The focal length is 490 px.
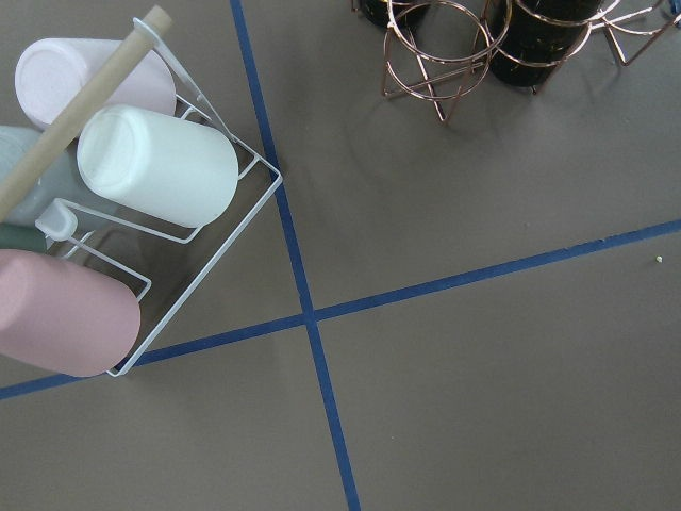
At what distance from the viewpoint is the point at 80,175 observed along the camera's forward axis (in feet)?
1.044

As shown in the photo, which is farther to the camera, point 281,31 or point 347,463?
point 281,31

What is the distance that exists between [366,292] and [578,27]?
26.1 centimetres

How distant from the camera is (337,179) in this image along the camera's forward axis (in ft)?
1.479

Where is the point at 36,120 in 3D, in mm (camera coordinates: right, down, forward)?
(-190, -86, 308)

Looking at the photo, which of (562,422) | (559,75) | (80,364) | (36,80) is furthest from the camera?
(559,75)

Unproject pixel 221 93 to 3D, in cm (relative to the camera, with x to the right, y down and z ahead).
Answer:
(-11.2, -15.5, 46.4)

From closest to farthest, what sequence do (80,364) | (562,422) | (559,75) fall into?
1. (80,364)
2. (562,422)
3. (559,75)

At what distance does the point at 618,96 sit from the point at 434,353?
290 millimetres

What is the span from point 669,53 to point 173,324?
51.7cm

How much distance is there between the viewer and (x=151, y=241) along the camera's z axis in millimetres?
448

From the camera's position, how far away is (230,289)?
0.441 metres

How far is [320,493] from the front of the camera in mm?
418

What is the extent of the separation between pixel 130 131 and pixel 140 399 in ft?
0.815

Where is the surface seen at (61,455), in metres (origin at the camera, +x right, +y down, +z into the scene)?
(-0.243, 0.171, 0.428)

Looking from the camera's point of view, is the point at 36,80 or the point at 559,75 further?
the point at 559,75

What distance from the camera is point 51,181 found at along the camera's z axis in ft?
0.993

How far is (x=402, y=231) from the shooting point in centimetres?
44.3

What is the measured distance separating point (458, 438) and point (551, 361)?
0.104m

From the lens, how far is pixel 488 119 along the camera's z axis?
1.487 feet

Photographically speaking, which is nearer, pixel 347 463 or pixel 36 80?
pixel 36 80

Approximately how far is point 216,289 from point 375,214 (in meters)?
0.157

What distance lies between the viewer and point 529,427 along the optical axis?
419 mm
